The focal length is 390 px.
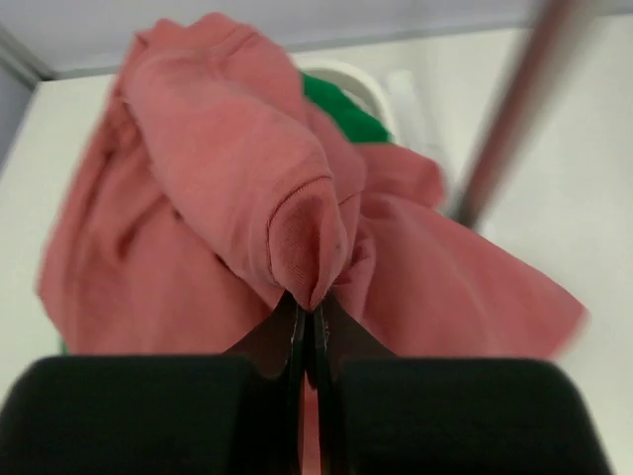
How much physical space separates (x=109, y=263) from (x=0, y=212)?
13.90 inches

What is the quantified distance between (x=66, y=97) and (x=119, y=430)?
60.7 centimetres

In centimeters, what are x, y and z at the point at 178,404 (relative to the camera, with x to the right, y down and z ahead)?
(-1.2, 1.4, 3.2)

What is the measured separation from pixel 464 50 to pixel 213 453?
467mm

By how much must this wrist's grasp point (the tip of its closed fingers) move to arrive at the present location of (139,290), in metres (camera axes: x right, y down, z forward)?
(-0.089, 0.006, 0.047)

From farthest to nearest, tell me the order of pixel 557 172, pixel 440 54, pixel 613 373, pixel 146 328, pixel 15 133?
pixel 15 133
pixel 440 54
pixel 557 172
pixel 613 373
pixel 146 328

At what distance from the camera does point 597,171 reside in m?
0.328

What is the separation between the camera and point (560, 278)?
300 millimetres

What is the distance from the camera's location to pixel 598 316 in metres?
0.285

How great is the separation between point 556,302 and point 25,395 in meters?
0.299

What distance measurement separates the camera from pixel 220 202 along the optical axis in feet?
0.420

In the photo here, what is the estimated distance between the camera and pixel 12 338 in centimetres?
37.5

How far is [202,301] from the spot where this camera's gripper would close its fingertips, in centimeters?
5.7

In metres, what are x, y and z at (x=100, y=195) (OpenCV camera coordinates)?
(-0.120, -0.025, 0.211)

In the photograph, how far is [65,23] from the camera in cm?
46.8

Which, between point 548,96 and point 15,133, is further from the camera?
point 15,133

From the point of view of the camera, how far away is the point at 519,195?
333 millimetres

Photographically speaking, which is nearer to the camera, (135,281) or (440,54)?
(135,281)

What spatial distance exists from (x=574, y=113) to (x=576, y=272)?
0.157 metres

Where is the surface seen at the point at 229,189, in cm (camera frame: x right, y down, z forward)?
(-2.9, -1.7, 12.5)

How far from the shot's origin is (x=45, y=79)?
542mm

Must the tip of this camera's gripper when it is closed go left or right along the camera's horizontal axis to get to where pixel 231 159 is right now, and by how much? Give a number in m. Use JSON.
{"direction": "left", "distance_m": 0.026}

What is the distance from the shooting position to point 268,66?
16.5 centimetres

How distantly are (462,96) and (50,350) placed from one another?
1.541ft

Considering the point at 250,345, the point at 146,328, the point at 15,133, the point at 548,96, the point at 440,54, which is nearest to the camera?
the point at 250,345

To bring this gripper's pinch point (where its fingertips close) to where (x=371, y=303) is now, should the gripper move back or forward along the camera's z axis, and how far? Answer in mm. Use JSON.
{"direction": "forward", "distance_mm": 45}

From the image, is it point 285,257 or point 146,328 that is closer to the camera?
point 285,257
